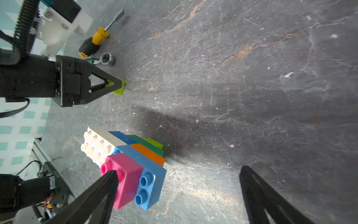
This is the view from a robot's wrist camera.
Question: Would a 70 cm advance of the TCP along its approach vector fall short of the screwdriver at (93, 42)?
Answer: No.

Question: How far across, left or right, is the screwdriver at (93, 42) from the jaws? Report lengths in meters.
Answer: Approximately 0.233 m left.

